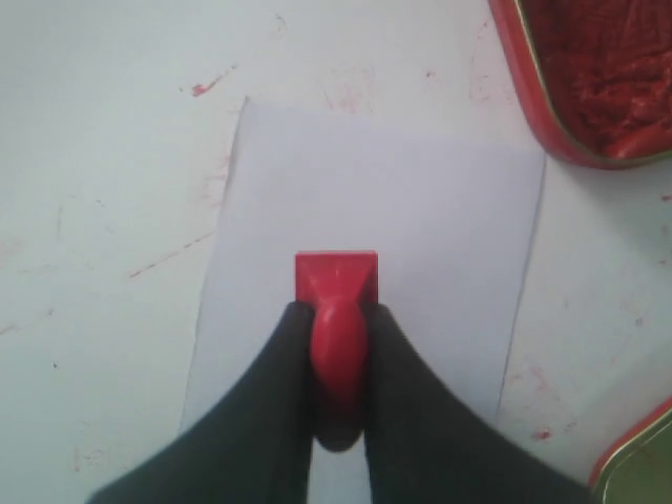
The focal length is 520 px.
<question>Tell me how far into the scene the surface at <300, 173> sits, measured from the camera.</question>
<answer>Roughly 17.8 centimeters.</answer>
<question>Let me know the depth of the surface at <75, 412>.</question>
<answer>The depth is 17.6 centimeters.</answer>
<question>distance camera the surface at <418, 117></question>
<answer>That's 17.9 centimeters.</answer>
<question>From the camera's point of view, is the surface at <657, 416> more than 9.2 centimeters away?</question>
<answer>yep</answer>
